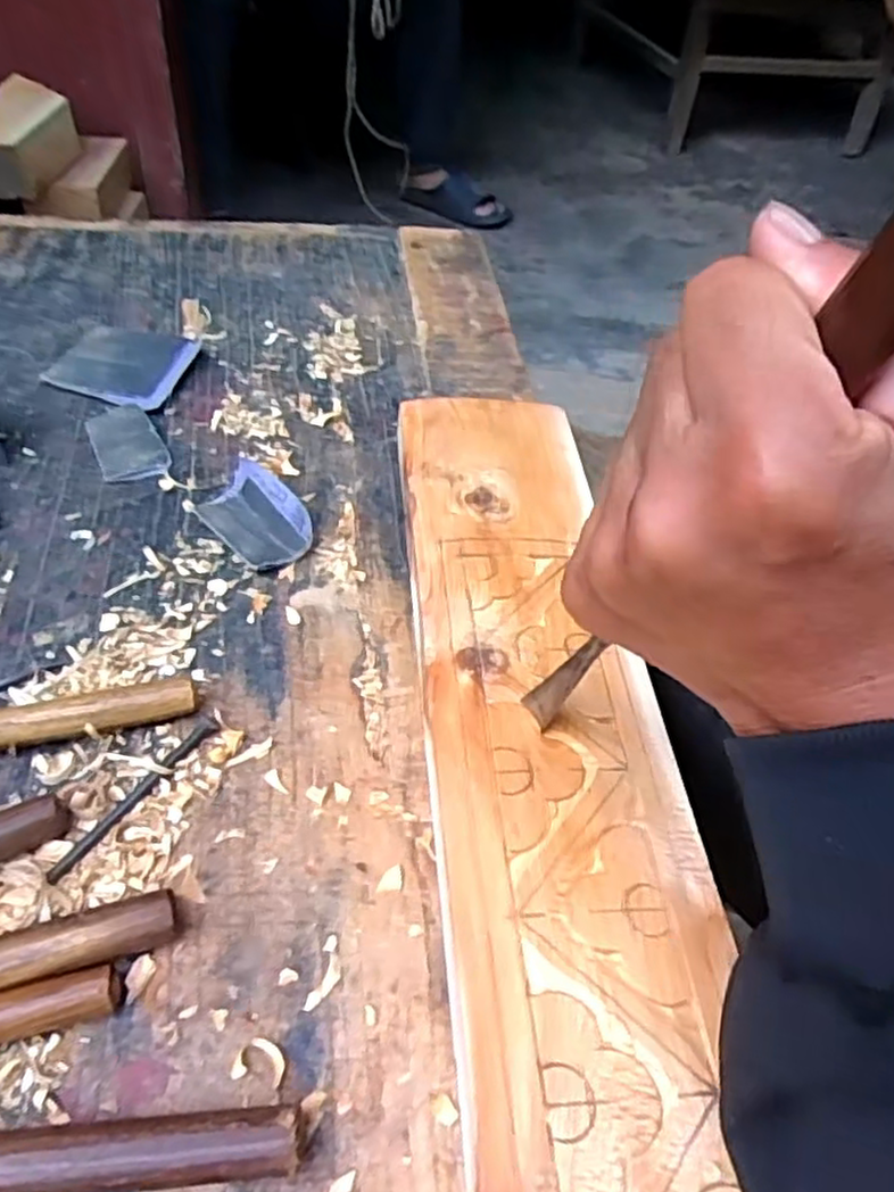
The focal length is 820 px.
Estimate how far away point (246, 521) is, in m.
0.413
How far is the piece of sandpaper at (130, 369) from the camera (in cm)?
51.8
